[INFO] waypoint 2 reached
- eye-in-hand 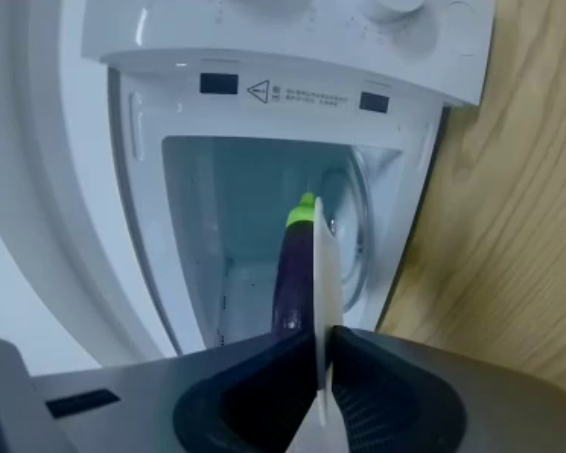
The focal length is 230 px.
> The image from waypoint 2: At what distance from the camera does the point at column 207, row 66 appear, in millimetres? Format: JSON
{"result_mm": 118}
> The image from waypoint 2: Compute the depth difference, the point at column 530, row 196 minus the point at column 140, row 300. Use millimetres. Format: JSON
{"result_mm": -95}
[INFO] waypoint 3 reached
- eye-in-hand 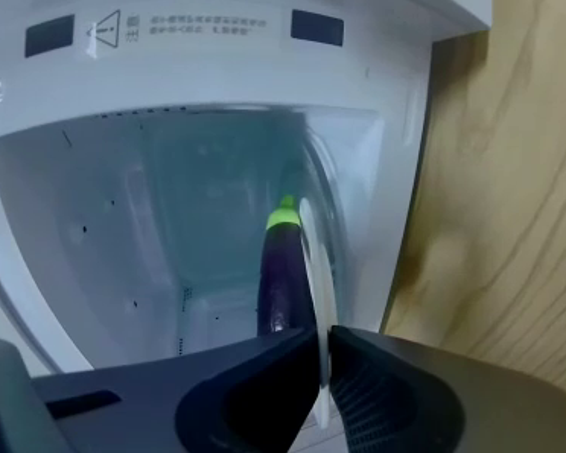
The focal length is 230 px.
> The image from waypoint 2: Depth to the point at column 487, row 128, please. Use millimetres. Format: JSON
{"result_mm": 124}
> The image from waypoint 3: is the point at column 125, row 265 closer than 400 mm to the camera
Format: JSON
{"result": true}
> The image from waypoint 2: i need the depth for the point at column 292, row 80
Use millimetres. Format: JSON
{"result_mm": 128}
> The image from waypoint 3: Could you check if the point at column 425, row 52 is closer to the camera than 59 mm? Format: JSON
{"result": false}
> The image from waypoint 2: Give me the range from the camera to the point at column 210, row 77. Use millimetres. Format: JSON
{"result_mm": 124}
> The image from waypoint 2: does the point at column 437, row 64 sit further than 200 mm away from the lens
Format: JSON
{"result": false}
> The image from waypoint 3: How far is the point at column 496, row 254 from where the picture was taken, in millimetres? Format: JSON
{"result_mm": 90}
